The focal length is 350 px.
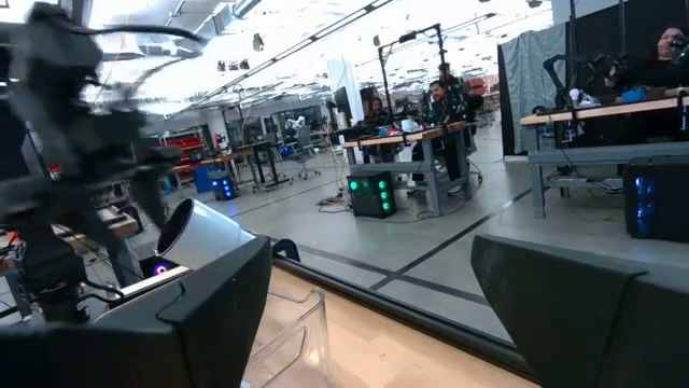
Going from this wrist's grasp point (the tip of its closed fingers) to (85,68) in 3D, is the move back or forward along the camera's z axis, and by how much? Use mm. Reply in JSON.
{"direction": "forward", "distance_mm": 218}

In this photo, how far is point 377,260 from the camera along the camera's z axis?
274.7cm

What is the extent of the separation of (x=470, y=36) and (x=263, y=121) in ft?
11.206

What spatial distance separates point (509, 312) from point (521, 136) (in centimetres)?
578.5

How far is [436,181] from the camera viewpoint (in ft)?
11.328

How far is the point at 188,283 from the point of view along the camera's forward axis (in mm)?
73

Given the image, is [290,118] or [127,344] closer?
[127,344]

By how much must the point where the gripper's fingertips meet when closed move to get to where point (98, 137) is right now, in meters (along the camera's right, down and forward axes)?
(-0.251, -0.072, 0.231)

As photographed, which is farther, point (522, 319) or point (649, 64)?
point (649, 64)

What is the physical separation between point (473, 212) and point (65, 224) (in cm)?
336.0

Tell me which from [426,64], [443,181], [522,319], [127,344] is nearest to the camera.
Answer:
[127,344]

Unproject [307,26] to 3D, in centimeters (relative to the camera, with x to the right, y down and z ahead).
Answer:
(-55.1, -255.8, 538.2)

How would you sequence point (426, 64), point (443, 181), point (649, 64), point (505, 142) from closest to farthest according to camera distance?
point (649, 64) → point (443, 181) → point (426, 64) → point (505, 142)

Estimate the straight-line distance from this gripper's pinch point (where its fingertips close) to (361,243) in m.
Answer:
3.104

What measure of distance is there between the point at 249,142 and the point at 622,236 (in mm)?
4952

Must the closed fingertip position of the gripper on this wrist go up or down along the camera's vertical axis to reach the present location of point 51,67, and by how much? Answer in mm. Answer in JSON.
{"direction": "up", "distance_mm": 130}

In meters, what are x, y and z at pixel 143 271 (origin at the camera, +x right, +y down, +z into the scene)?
(-1.380, 0.545, 2.408)

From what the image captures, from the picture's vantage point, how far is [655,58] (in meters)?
2.479

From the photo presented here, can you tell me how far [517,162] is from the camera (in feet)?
16.105

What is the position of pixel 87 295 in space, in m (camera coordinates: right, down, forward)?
(-0.473, 0.192, 0.642)

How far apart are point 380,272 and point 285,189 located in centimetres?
363.6

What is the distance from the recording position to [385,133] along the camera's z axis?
11.924 feet

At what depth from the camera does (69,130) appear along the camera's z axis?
1.138ft

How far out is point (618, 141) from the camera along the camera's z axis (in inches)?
99.58

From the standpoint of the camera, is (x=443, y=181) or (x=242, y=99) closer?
(x=443, y=181)

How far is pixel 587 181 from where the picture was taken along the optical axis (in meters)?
2.712

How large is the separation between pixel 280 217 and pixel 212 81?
8.201 feet
